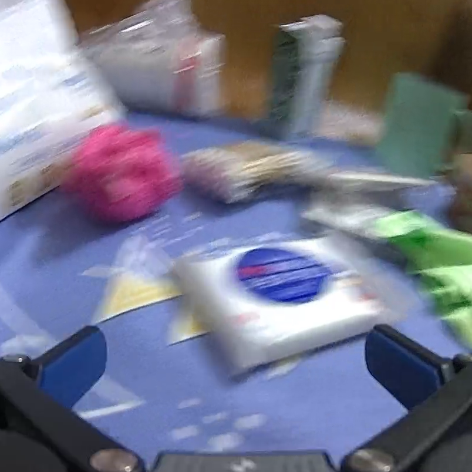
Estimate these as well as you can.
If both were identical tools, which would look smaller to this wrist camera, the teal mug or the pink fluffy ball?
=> the teal mug
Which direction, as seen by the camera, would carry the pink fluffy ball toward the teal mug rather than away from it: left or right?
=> right
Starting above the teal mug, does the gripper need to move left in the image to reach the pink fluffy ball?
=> yes
